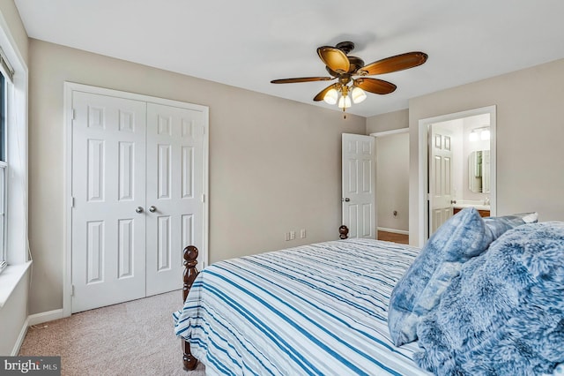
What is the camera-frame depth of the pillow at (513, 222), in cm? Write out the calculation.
Edges: (485, 224), (538, 219)
Physical span across the line of sight ≈ 22.1 cm
Span in the image = √((538 − 485)² + (224 − 219)²) = 53 px
Focal length ≈ 280 px
Depth = focal length × physical span ÷ span in the image = 280 × 22.1 ÷ 53 = 116.8 cm
